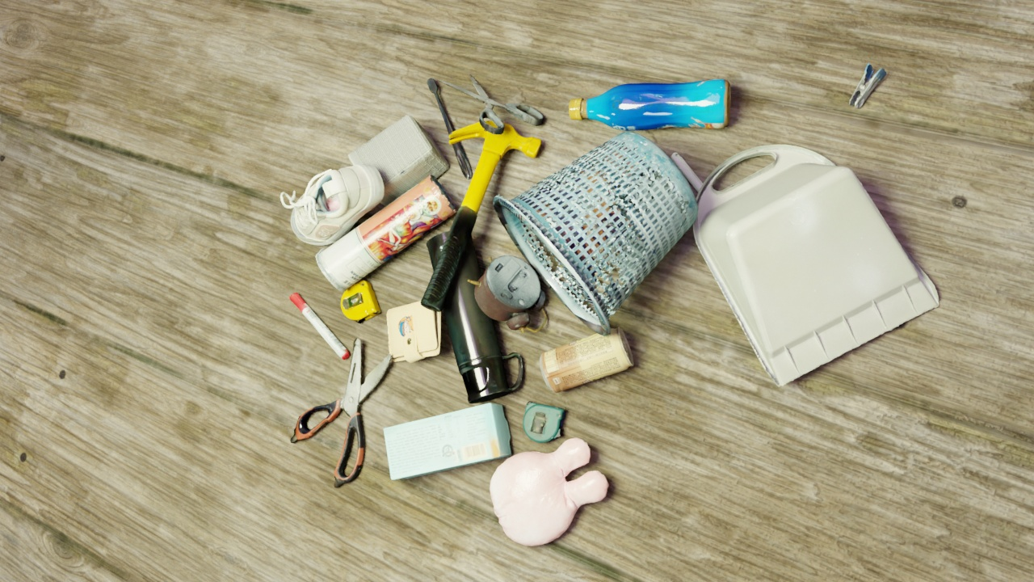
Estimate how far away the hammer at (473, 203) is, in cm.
104.8
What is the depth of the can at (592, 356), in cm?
99.3
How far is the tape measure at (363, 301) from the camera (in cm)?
114.4
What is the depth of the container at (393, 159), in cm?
112.8
